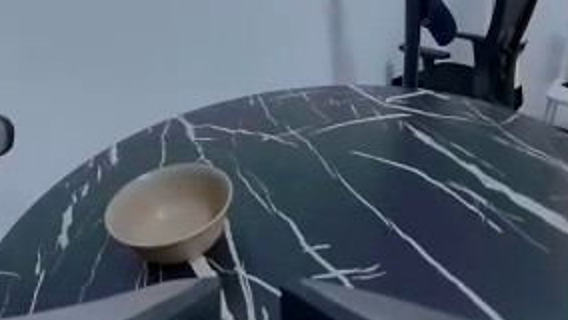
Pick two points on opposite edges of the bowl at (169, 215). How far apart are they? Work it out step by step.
Actual span ≈ 11.3 cm
Edges: (105, 214), (225, 214)
Apparent span = 225 - 105 = 120 px
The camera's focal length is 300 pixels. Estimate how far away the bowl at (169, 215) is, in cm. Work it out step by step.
Distance from the camera = focal length · actual span / apparent span = 300 · 11.3 / 120 = 28.2 cm
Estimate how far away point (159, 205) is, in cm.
30.1
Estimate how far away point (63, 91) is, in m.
0.63
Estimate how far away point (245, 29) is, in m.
0.88
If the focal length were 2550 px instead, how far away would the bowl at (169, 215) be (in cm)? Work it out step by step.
Distance from the camera = focal length · actual span / apparent span = 2550 · 11.3 / 120 = 240.1 cm
